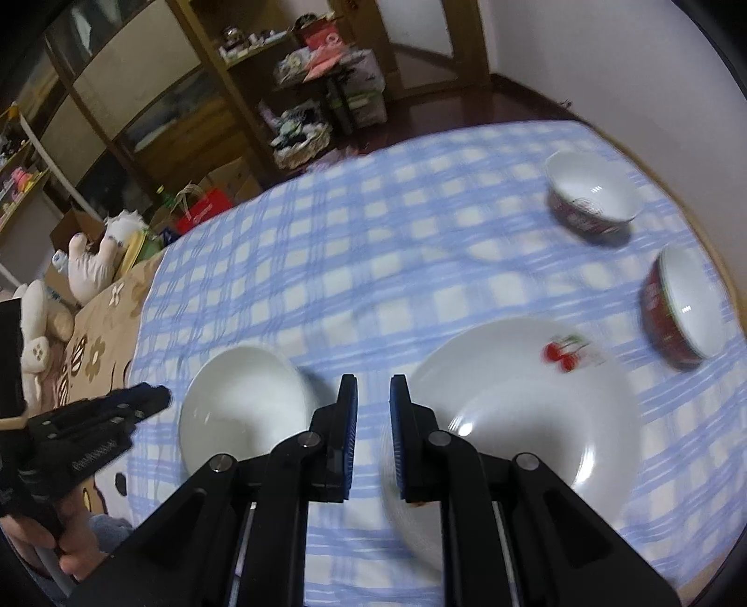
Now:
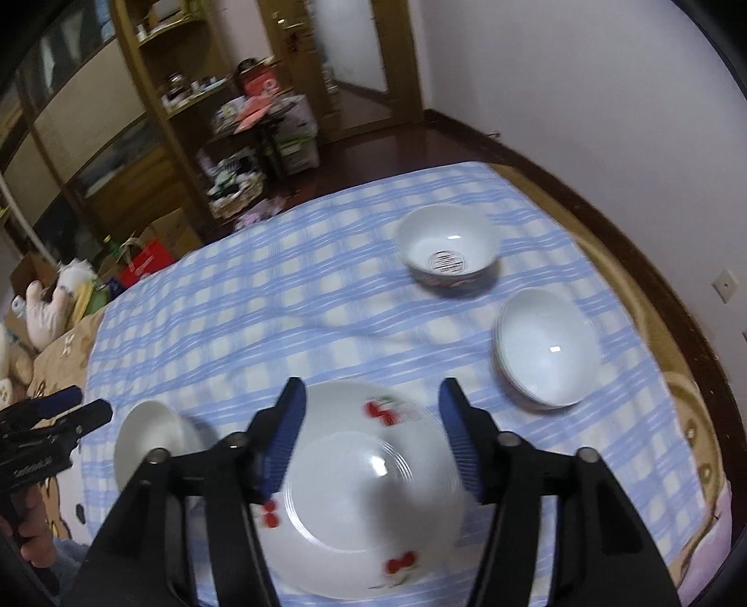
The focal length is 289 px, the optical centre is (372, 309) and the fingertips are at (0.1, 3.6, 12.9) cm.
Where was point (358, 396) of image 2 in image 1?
[536, 338]
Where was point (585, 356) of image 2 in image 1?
[709, 319]
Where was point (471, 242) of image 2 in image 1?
[611, 193]
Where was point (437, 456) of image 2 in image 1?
[617, 404]
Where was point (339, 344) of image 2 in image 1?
[499, 280]
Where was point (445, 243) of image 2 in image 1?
[585, 190]
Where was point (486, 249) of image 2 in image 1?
[626, 202]
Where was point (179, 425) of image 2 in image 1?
[282, 375]
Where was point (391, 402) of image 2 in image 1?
[575, 343]
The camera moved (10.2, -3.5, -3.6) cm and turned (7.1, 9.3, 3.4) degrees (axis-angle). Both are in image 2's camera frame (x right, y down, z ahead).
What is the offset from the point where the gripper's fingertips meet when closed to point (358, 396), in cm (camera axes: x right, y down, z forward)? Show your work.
Match in image 1: (536, 338)
Lens distortion: too large to triangulate
Depth by eye ~ 22.9 cm
Right of the camera ~ -1.2 cm
Down from the camera ~ 7.1 cm
Offset = (right, down, depth) - fingertips = (-1.2, 7.1, 22.9) - (0.1, 3.6, 12.9) = (-1.3, 3.5, 10.0) cm
Between the fingers? no
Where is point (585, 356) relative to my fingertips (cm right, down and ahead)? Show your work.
Match in image 1: (709, 319)
Lens distortion: too large to triangulate
Depth by eye ~ 20.8 cm
Right of the camera ~ 19.4 cm
Down from the camera ~ 4.3 cm
Offset = (right, down, depth) - fingertips = (19.4, 4.3, 20.8) - (0.1, 3.6, 12.9) = (19.3, 0.7, 7.9) cm
Between the fingers? no
